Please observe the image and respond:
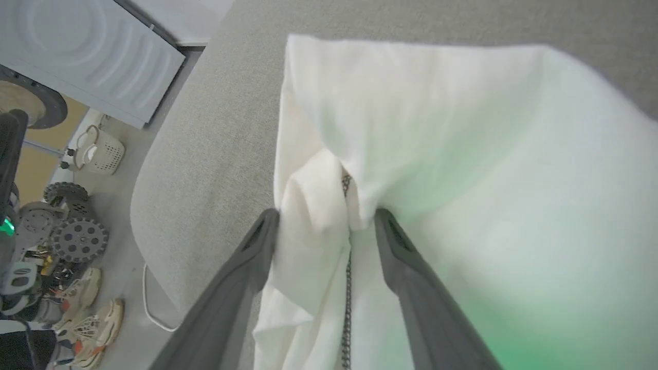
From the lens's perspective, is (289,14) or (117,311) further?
(117,311)

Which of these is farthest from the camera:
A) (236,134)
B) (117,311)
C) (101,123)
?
(101,123)

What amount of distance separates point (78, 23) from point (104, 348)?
4.083ft

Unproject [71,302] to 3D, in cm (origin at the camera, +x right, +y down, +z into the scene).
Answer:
(-106.1, 49.4, 98.8)

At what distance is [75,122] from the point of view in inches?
63.97

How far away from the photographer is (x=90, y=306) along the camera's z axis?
1.028 m

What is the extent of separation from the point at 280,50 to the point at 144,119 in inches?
52.27

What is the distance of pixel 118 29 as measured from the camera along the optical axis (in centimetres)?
99.6

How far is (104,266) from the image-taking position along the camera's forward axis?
42.25 inches

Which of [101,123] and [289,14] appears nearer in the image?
[289,14]

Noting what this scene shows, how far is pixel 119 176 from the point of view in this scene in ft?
4.153

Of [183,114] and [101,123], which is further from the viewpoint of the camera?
[101,123]

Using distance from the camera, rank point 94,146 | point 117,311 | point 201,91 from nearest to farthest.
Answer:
1. point 201,91
2. point 117,311
3. point 94,146

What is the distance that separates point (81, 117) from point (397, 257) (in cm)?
231.2

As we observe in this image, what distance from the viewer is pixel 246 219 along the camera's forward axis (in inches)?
8.13

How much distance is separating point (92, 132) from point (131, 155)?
0.279 metres

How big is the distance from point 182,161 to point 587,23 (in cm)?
35.7

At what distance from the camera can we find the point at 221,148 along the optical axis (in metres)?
0.259

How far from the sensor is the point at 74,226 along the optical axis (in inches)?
39.97

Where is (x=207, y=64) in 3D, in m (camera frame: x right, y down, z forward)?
(-0.164, -0.163, 0.342)

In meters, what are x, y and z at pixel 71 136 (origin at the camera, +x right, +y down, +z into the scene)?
(-1.770, -0.322, 1.673)

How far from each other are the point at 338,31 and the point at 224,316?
24.4cm

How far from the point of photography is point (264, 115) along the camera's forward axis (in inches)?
9.59
